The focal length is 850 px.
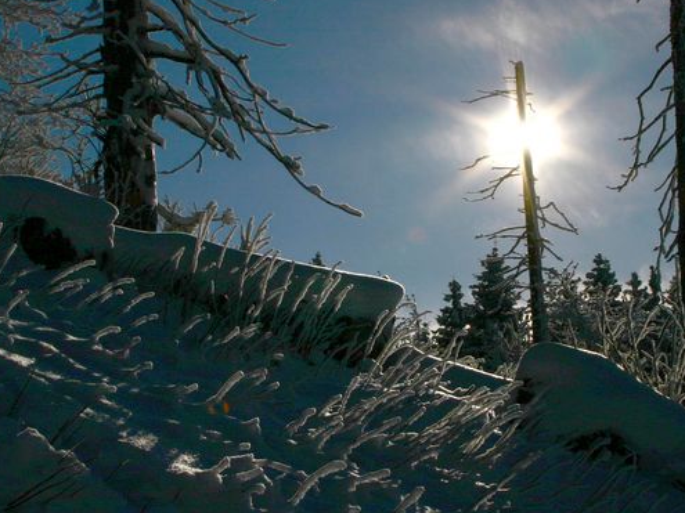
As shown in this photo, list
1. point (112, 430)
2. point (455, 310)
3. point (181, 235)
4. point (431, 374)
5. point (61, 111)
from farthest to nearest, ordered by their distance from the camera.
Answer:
point (455, 310)
point (61, 111)
point (181, 235)
point (431, 374)
point (112, 430)

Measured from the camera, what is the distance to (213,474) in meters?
2.54

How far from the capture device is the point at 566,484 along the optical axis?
383cm

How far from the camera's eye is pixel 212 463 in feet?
9.07

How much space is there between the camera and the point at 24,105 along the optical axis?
451 inches

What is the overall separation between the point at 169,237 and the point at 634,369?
496 cm

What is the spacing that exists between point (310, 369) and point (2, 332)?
1796 mm

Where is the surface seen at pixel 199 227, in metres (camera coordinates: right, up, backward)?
(-0.84, 0.17, -5.10)

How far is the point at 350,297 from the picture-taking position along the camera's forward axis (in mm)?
5576

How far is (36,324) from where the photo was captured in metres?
3.66

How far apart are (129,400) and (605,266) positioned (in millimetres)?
44228

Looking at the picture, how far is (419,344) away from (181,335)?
7.89 feet

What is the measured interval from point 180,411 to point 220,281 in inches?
80.3

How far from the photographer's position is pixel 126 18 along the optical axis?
33.2 ft

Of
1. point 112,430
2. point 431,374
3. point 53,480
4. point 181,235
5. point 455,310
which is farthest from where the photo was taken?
point 455,310

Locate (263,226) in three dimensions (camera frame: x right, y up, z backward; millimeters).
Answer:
(-488, 188, -5378)

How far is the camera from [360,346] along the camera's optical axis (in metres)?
5.24

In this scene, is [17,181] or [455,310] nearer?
[17,181]

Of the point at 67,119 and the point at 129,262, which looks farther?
the point at 67,119

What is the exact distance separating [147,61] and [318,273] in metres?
5.50

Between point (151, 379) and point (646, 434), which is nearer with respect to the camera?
point (151, 379)

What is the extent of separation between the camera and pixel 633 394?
481 cm

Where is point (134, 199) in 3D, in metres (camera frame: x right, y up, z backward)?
(-2.31, 0.63, -9.70)
